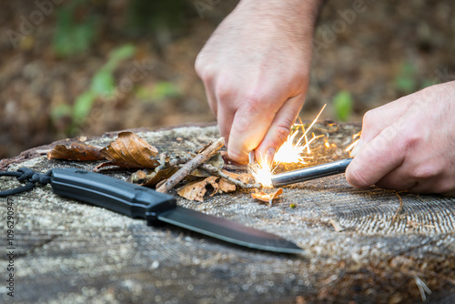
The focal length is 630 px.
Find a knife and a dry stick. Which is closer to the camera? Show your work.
Knife: pixel (160, 209), depth ~ 46.6 cm
Dry stick: pixel (191, 166), depth ~ 55.3 cm
Comparison: 46.6 < 55.3
Answer: knife
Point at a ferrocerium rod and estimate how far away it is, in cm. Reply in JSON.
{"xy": [310, 173], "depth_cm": 54.1}
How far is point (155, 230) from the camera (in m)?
0.459
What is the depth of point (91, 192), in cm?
49.4
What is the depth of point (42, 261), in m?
0.423
